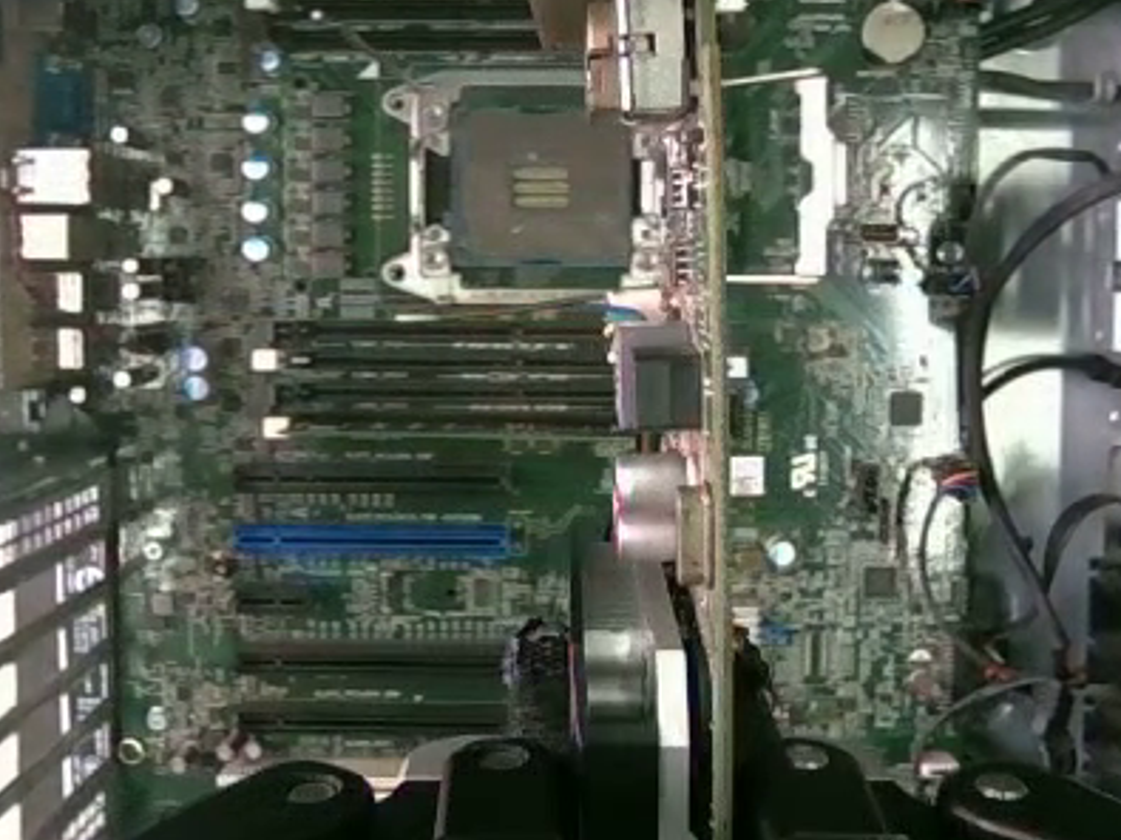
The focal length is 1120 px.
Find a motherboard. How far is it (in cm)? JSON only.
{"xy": [378, 293], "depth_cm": 36.8}
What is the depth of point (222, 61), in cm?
36.5
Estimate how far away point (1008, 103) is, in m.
0.375
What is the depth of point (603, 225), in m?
0.364
